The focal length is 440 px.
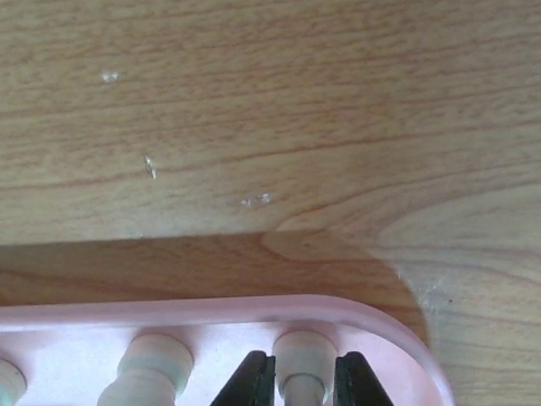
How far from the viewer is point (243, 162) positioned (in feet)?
0.307

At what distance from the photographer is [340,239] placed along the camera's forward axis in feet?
0.321

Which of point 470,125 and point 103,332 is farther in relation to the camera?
point 103,332

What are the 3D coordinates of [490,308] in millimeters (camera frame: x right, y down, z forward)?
(53, 25, 100)

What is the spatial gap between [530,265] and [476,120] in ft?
0.122

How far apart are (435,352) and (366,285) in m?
0.027

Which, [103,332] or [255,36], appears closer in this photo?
[255,36]

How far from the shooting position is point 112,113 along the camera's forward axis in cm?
9.3

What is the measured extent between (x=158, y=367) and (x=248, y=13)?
3.09 inches

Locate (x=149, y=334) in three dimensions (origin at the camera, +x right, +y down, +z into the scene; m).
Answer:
(-0.030, 0.033, 0.109)

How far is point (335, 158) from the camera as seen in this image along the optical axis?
91 mm

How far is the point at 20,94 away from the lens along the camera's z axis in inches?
3.67

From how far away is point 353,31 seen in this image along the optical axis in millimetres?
82

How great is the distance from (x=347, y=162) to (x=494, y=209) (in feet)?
0.112

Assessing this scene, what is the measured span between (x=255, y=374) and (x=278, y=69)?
0.188 ft

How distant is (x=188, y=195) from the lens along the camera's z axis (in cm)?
9.8

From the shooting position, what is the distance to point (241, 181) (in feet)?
0.313

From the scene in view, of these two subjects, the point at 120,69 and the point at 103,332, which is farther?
the point at 103,332

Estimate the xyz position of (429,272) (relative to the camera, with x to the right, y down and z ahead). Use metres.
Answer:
(0.037, 0.016, 0.099)

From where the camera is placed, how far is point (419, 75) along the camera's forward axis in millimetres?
84
